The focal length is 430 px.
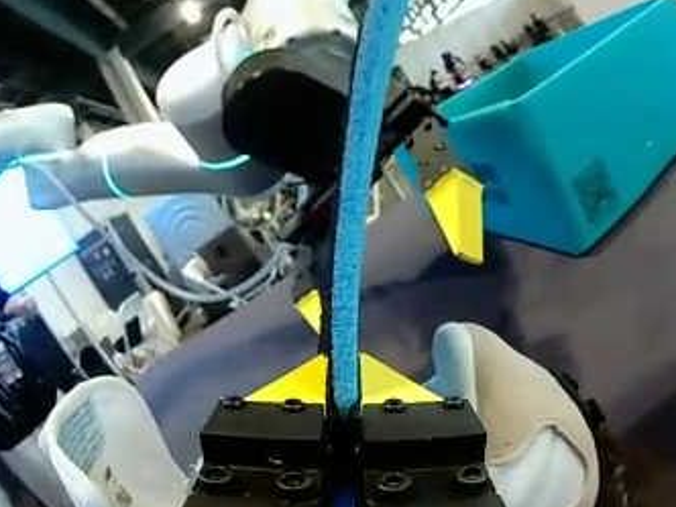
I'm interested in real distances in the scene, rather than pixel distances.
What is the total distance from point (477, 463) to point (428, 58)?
740.7cm

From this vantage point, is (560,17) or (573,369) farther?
(560,17)

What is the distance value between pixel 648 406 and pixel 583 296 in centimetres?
12.2

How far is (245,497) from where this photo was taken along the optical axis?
0.07m

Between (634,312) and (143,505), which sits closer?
(143,505)

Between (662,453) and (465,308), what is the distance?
240mm

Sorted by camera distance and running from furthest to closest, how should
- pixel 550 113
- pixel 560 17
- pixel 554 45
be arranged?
1. pixel 560 17
2. pixel 554 45
3. pixel 550 113

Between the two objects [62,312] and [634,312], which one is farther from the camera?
[62,312]

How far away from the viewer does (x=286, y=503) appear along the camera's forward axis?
67 millimetres

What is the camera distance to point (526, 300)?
322mm

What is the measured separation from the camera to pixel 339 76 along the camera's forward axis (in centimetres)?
24.4

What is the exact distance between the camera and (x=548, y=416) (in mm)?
112

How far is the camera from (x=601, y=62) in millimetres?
285

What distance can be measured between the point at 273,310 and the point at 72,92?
7.04 m

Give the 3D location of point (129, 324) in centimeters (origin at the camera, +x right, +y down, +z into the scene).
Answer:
(-176.1, 64.5, 331.5)

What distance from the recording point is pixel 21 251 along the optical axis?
1579 millimetres

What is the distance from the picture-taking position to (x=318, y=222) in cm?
28.0

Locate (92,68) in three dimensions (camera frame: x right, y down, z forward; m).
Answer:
(-3.946, -2.812, 5.544)

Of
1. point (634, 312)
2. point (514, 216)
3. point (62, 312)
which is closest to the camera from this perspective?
point (634, 312)

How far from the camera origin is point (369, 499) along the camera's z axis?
0.222 feet

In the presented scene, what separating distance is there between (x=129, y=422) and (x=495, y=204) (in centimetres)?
37.4

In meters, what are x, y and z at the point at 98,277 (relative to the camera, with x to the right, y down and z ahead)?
(-2.450, 0.314, 3.929)

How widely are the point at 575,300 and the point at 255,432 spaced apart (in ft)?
0.90
